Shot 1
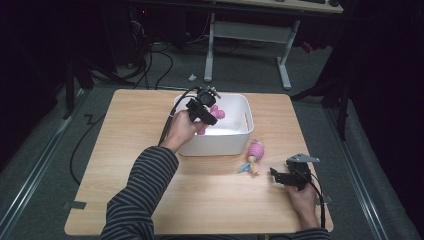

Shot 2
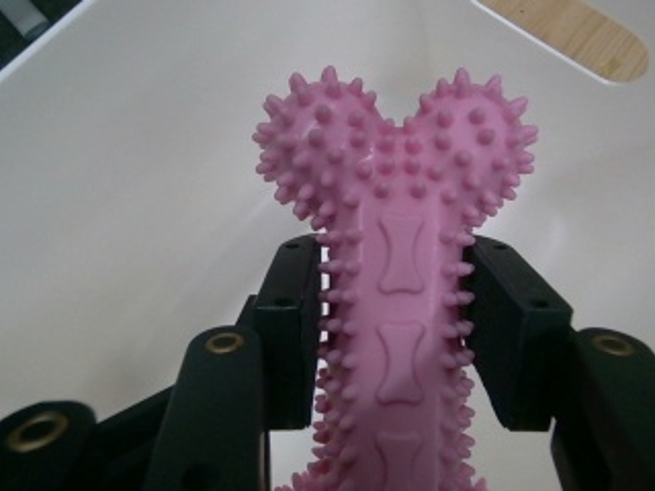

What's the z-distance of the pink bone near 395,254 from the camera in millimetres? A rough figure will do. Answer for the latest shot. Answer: 80 mm
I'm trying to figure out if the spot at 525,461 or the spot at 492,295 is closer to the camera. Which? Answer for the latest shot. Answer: The spot at 492,295
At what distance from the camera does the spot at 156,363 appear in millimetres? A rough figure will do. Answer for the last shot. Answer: 237 mm
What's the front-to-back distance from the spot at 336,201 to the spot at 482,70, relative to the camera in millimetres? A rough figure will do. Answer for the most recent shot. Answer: 132 mm
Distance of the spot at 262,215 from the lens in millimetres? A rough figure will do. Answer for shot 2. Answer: 253 mm
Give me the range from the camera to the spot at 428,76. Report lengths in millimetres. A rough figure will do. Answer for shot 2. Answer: 246 mm
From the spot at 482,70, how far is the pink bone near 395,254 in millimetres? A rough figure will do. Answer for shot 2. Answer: 173 mm
